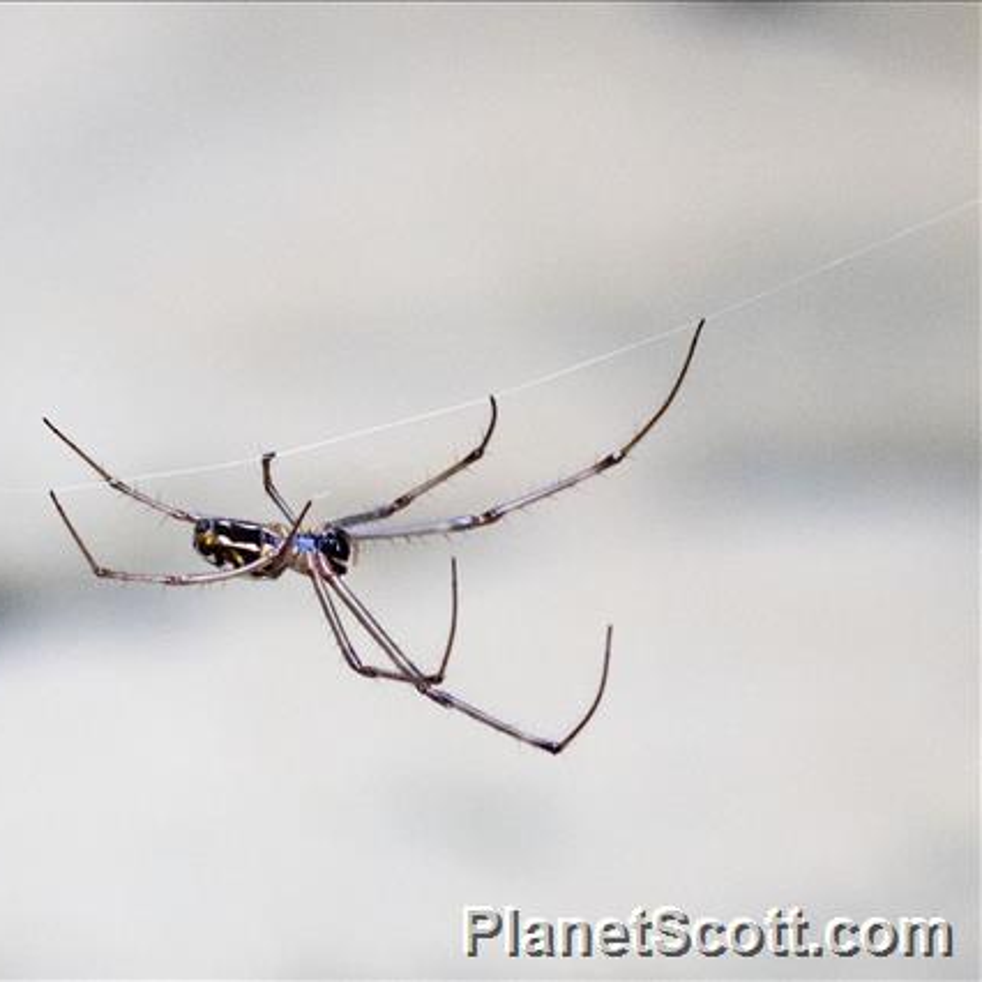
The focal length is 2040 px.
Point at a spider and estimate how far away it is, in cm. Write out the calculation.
Pixel: (344, 547)
Endpoints: (81, 552), (612, 625)
Apparent size = sqrt((612 - 81)**2 + (625 - 552)**2) = 536 px
Physical size ~ 2.4 cm
Distance = focal length * physical size / apparent size = 2040 * 2.4 / 536 = 9.1 cm
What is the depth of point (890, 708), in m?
0.11
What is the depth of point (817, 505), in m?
0.11
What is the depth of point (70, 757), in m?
0.12
